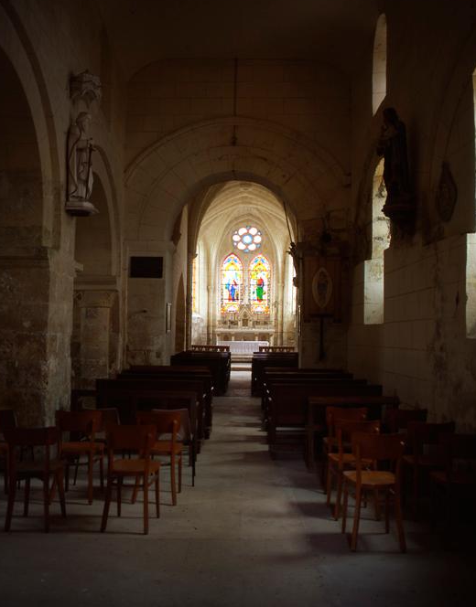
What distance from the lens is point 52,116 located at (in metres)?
7.55

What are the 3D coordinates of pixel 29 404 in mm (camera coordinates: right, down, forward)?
(-2369, 1150, 7353)

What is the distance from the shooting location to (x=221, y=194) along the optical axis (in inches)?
988

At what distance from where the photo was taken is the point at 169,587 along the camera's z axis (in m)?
3.74

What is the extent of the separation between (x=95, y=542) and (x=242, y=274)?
27402mm

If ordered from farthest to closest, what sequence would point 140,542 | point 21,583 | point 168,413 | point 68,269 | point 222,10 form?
point 222,10, point 68,269, point 168,413, point 140,542, point 21,583

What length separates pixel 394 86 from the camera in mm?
8926

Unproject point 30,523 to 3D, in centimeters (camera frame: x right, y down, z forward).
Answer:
(-161, 171, 504)

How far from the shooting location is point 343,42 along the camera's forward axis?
1139 cm

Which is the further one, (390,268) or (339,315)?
(339,315)

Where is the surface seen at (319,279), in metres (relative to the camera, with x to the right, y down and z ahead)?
(1.51, -0.45, 11.90)

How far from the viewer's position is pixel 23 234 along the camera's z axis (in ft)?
24.3

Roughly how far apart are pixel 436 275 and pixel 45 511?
443cm

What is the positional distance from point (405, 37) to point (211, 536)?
268 inches

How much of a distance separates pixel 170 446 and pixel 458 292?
10.0 ft

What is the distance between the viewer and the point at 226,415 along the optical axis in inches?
460

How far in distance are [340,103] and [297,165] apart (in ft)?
4.81

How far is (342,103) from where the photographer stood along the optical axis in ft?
40.6

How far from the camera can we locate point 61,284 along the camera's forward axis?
7.91 metres

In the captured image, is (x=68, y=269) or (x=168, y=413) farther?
(x=68, y=269)

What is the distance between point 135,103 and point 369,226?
534cm

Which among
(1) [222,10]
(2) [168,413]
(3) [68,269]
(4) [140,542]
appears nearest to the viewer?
(4) [140,542]

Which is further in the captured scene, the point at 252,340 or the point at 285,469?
the point at 252,340
